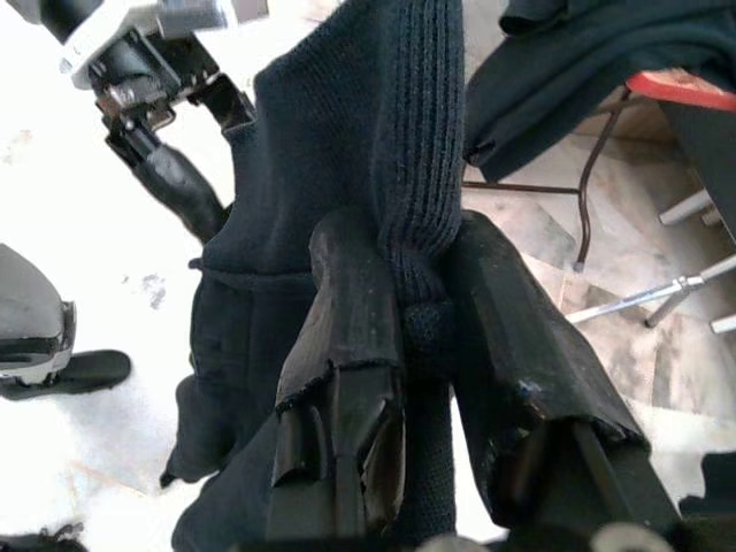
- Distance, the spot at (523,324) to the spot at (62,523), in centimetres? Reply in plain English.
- They're about 90.3 centimetres apart.
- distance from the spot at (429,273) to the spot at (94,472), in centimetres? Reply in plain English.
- Just about 88.0 centimetres.
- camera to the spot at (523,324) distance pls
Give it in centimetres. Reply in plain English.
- That's 6.2 centimetres.
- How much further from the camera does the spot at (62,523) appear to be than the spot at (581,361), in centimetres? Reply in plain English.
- 65.1 centimetres more distance.
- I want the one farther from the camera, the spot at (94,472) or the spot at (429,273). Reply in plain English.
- That's the spot at (94,472).
